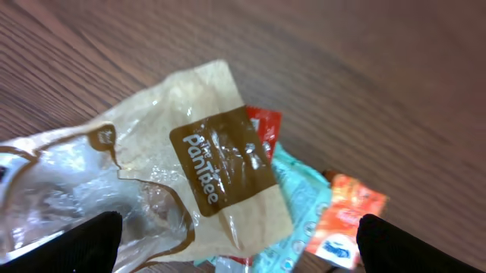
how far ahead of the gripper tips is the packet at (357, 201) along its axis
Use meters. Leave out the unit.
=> 0.101
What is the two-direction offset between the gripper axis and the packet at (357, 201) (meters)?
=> right by 0.102, down by 0.071
